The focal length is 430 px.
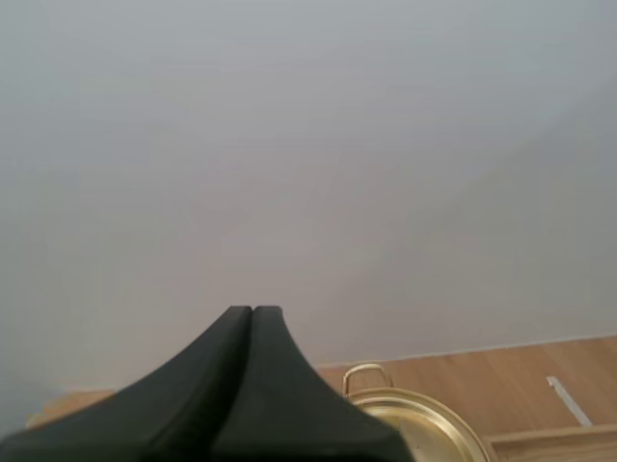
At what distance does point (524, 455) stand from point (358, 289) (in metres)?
0.243

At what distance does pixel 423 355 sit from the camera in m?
0.601

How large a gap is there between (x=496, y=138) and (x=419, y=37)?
0.141 m

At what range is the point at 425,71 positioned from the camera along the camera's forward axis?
43.3 cm

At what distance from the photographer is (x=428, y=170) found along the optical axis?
0.482 metres

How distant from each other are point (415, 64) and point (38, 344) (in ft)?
1.864

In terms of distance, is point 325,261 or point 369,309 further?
point 369,309

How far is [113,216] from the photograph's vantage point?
47.8cm

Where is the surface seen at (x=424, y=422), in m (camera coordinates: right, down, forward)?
(0.113, 0.188, 0.429)

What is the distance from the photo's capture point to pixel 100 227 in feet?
1.587

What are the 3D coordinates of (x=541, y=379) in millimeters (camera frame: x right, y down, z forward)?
(292, 186, 549)

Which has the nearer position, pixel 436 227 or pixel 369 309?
pixel 436 227

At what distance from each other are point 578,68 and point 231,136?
367 millimetres

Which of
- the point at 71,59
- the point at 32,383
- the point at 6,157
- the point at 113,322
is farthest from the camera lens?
the point at 32,383

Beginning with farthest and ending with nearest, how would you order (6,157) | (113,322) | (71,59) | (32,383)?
(32,383), (113,322), (6,157), (71,59)

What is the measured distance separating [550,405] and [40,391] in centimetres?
65.6

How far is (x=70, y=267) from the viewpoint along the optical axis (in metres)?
0.504

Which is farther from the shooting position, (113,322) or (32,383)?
(32,383)

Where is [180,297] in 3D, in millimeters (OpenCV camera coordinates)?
(-158, 82, 534)

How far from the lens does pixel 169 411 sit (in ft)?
0.205

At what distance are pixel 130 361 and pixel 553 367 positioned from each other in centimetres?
55.2

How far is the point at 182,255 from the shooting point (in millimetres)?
508

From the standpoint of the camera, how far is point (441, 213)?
50.7 cm
